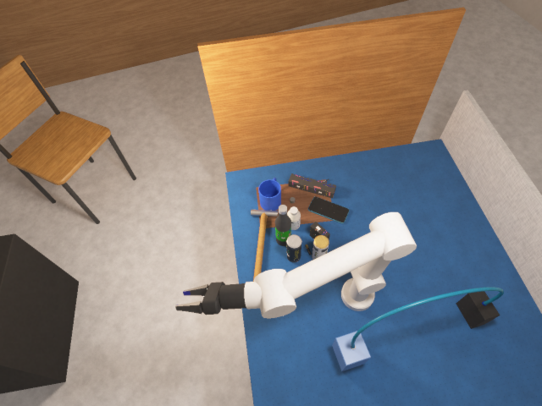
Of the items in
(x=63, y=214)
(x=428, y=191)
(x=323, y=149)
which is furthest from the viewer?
(x=63, y=214)

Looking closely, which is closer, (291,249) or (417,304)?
(417,304)

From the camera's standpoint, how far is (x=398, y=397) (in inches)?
44.24

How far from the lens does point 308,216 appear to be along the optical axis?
148.9 centimetres

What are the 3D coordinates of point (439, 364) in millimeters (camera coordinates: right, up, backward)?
(540, -521, -1169)

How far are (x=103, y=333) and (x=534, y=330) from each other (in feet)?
6.34

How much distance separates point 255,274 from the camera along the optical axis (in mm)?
1338

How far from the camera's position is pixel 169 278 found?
2.09 meters

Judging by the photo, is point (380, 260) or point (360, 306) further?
point (360, 306)

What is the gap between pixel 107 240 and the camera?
2.25 metres

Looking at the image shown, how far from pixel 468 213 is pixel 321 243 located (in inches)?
25.91

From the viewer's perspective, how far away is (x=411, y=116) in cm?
185.6

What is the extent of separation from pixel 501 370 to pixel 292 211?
0.85 metres

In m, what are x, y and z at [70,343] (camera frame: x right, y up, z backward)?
(-1.052, -0.741, -1.911)

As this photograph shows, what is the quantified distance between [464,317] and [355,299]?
377 millimetres

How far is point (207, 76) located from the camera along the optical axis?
146.4 centimetres

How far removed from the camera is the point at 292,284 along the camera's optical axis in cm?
88.0
